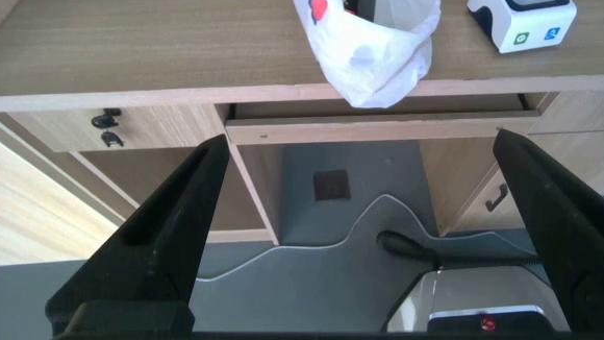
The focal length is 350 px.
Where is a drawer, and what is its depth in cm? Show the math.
Position in the image: (178, 125)
Endpoints: (32, 132), (220, 124)
Apparent size = √((220 - 32)² + (132 - 124)²) = 188 px
Actual size ≈ 28.6 cm
Depth = focal length · actual size / apparent size = 350 · 28.6 / 188 = 53.2 cm
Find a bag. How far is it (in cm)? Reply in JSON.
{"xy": [373, 54], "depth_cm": 37.0}
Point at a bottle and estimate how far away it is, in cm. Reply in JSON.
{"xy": [359, 5], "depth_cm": 43.9}
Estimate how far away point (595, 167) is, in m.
0.715
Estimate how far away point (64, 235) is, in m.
0.852
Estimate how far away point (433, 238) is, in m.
1.083
